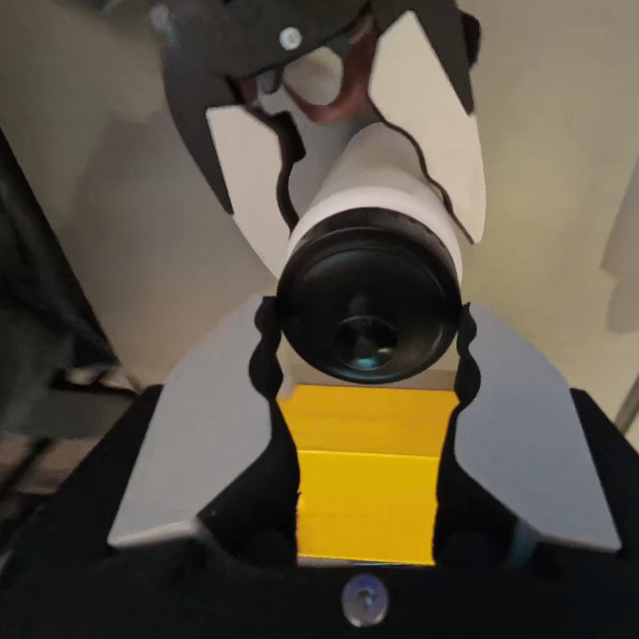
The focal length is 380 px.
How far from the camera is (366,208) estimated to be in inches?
5.15

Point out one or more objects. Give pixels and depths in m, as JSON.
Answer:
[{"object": "black lid", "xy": [367, 313], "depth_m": 0.123}]

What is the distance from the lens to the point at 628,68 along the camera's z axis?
0.773 ft

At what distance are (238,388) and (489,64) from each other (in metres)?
0.282

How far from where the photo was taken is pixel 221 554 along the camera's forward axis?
0.065 metres

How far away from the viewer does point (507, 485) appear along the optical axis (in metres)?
0.062

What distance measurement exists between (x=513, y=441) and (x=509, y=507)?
0.050 feet

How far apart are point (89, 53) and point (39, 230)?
0.609 ft

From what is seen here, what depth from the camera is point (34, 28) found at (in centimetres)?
29.9

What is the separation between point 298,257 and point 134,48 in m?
0.264

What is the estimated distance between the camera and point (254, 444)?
0.248ft

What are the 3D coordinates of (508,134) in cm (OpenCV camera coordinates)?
(14.1, -13.6, 27.1)

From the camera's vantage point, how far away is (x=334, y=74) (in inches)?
6.59

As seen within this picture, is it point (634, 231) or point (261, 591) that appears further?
point (634, 231)

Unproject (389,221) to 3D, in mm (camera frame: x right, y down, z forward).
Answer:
(23, -31, 121)

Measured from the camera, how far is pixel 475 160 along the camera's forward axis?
0.497ft
